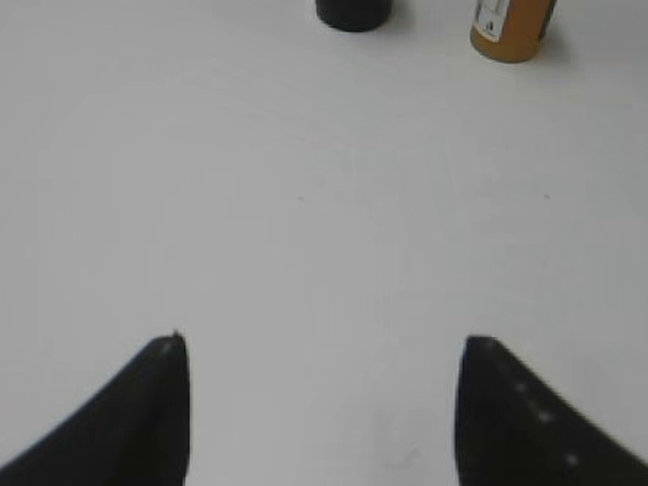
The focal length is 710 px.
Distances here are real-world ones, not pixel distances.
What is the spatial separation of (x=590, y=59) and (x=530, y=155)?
110mm

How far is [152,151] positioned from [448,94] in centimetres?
19.1

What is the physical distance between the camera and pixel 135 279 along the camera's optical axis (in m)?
0.366

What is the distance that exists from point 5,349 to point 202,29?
26.2 centimetres

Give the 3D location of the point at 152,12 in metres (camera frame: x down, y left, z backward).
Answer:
(-0.166, 0.124, -0.507)

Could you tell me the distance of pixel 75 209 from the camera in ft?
1.291

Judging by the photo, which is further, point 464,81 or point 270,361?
point 464,81

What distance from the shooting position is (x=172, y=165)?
416mm

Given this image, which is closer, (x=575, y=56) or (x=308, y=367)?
(x=308, y=367)

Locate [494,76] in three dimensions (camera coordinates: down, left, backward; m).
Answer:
(-0.110, -0.113, -0.472)

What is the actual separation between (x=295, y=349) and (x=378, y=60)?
0.747 feet

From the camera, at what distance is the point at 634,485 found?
79 mm

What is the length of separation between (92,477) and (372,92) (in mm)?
404

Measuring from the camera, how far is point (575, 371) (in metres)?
0.340

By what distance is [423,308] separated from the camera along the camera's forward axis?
0.359 m

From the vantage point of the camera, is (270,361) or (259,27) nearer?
(270,361)

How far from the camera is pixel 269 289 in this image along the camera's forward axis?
1.193ft

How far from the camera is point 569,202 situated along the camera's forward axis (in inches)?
15.93

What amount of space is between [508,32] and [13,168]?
31.9 centimetres

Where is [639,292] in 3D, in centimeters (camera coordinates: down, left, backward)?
(2.5, -15.9, -36.8)

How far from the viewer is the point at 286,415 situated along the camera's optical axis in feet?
1.060
